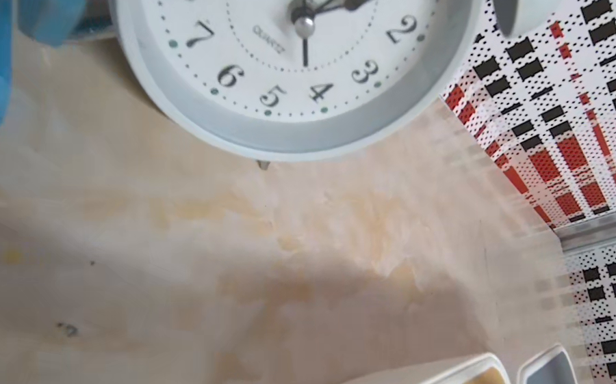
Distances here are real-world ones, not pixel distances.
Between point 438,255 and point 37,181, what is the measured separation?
267 millimetres

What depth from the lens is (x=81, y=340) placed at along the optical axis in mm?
122

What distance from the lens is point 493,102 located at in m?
0.54

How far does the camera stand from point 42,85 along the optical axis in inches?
5.51

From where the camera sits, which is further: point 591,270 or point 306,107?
point 591,270

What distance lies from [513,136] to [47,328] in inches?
22.70

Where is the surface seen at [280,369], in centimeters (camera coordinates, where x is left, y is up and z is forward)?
(1.1, -6.6, 17.4)

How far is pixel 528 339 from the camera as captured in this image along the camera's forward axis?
1.458 feet

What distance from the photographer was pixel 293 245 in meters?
0.20

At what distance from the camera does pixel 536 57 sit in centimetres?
49.3

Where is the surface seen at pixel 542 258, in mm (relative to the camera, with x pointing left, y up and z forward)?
(-305, -83, 593)

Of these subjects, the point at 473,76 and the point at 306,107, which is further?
the point at 473,76

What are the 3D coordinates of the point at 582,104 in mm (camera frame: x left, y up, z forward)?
(-314, 90, 543)

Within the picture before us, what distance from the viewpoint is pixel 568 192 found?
67.8cm

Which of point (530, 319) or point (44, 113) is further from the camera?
point (530, 319)

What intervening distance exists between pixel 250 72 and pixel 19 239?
8.3 cm

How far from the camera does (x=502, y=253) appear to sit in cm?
46.0

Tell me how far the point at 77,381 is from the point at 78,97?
0.08 metres

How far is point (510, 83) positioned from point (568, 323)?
314 mm

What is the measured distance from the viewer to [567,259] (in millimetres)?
769

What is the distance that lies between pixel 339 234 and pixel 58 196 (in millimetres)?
139

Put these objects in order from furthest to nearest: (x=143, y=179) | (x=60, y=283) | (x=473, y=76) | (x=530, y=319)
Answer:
(x=473, y=76) > (x=530, y=319) > (x=143, y=179) > (x=60, y=283)

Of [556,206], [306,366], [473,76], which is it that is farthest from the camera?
[556,206]
